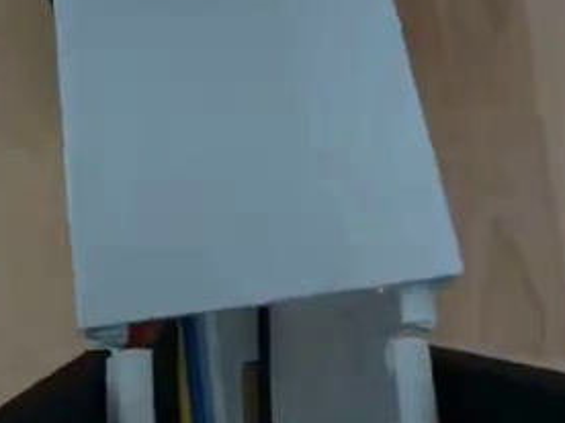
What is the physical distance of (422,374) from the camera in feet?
0.295

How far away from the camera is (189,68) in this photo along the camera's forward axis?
0.093 metres

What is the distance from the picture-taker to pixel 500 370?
3.20 inches

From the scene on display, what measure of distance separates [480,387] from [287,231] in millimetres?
30

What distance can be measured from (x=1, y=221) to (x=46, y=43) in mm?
44

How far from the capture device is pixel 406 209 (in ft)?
0.286

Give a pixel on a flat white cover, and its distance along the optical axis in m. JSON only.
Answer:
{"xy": [246, 113], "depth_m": 0.091}

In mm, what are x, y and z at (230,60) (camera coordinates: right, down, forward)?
(-8, -21, 94)

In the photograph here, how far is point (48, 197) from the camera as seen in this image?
139 millimetres

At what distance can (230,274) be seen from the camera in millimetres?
82

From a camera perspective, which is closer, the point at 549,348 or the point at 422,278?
the point at 422,278

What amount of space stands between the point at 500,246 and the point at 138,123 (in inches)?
3.45

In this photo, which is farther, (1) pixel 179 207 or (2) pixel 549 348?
(2) pixel 549 348

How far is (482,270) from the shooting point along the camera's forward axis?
142 mm

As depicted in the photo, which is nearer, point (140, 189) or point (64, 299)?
point (140, 189)

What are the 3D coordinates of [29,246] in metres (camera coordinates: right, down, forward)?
(-0.054, 0.007, 0.135)

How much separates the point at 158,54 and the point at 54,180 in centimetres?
5.9

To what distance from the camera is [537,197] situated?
0.150m
